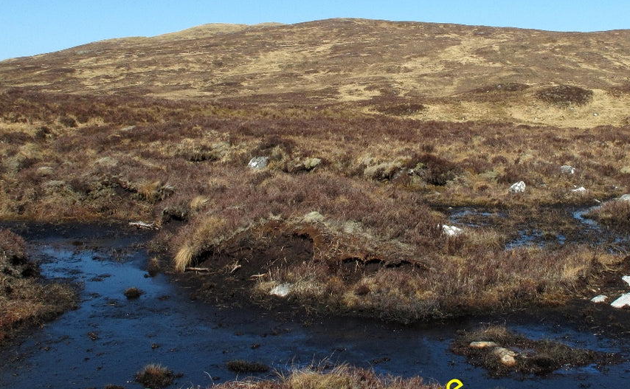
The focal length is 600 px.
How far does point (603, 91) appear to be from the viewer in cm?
6304

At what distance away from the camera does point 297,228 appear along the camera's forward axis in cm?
1571

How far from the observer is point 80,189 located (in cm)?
2448

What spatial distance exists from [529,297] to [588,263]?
8.44ft

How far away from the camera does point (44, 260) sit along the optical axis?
1741 centimetres

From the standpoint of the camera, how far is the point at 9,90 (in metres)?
52.4

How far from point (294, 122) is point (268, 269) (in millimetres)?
27924

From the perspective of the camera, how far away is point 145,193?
24.3 metres

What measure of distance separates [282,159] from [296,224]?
15086 mm

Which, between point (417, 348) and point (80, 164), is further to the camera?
point (80, 164)

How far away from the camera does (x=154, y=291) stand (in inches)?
571

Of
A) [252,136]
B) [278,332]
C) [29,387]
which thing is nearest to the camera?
[29,387]

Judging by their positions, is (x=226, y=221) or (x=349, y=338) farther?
(x=226, y=221)

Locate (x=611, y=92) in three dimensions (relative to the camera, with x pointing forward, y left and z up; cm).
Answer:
(6235, -3216, 1108)

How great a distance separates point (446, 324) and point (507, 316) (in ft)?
4.40

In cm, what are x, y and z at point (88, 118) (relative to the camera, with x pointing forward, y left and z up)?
(4099, 1463, 493)

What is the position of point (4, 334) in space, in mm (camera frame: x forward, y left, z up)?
(11862, 5762, -2614)

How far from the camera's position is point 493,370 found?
958cm

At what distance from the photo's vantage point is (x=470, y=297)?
1267 cm

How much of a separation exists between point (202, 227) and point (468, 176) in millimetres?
15556

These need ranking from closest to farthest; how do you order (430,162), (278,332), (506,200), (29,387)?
(29,387) < (278,332) < (506,200) < (430,162)

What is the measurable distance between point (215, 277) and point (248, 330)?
342cm

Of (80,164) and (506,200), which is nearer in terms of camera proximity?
(506,200)
